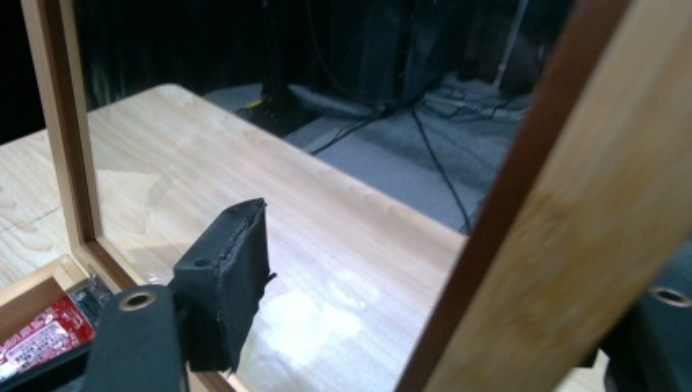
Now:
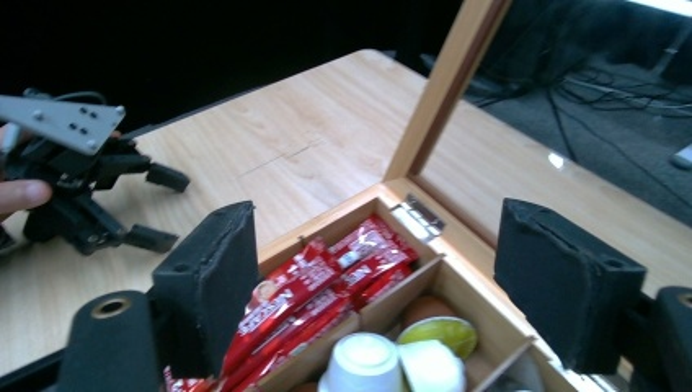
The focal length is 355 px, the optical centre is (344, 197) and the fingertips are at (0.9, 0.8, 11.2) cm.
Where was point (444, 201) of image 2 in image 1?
[117, 271]
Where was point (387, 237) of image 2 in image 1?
[74, 328]
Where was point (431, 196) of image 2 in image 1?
[106, 266]
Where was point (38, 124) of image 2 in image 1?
out of view
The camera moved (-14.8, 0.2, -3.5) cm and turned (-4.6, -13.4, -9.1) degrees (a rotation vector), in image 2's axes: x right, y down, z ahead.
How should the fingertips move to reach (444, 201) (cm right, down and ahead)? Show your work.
Same point in image 1: (117, 271)
Lens distortion: small
With the camera's turn undone = (117, 271) rotated by (4.6, 13.4, 9.1) degrees = (216, 209)
Parallax in x = 216 - 444 = -228 px
Pixels from centre = 216 - 344 = -128 px
Depth = (focal length * move right - pixels from centre * move ahead) / parallax = (355 * (-14.8) - (-128) * (-3.5)) / (-228) = (-5254 - 448) / (-228) = -5702 / (-228) = 25.0 cm
Right of the camera = (x - centre x) * depth / focal length = (444 - 344) * 25.0 / 355 = 7.0 cm
Down from the camera = (y - centre y) * depth / focal length = (201 - 197) * 25.0 / 355 = 0.3 cm
From the fingertips = (right, down, depth) - fingertips = (7.0, 0.3, 25.0) - (0.9, 0.8, 11.2) = (6.1, -0.5, 13.8) cm
Would closing now pinch that exact spot? no
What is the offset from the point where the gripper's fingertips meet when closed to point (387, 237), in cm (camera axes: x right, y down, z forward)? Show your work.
Same point in image 1: (74, 328)
Lens distortion: small
With the camera's turn undone = (74, 328) rotated by (4.6, 13.4, 9.1) degrees = (179, 250)
Parallax in x = 179 - 387 = -208 px
Pixels from centre = 179 - 344 = -165 px
Depth = (focal length * move right - pixels from centre * move ahead) / parallax = (355 * (-14.8) - (-165) * (-3.5)) / (-208) = (-5254 - 577.5) / (-208) = -5831.5 / (-208) = 28.0 cm
Right of the camera = (x - centre x) * depth / focal length = (387 - 344) * 28.0 / 355 = 3.4 cm
Down from the camera = (y - centre y) * depth / focal length = (237 - 197) * 28.0 / 355 = 3.2 cm
From the fingertips = (right, down, depth) - fingertips = (3.4, 3.2, 28.0) - (0.9, 0.8, 11.2) = (2.5, 2.4, 16.8) cm
Would closing now pinch that exact spot? no
